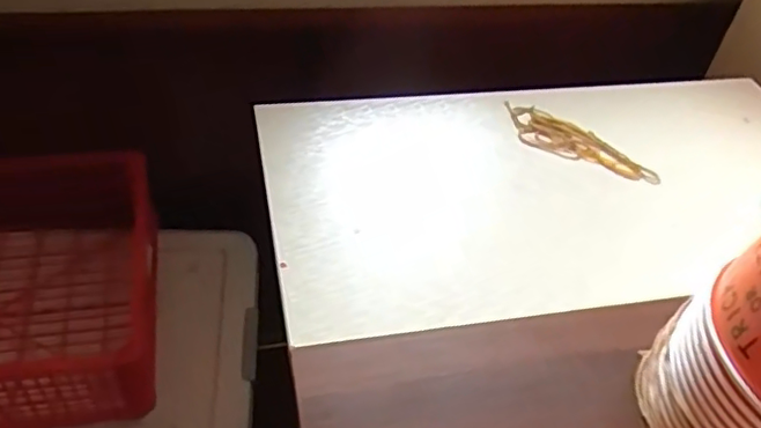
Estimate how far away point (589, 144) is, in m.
0.66
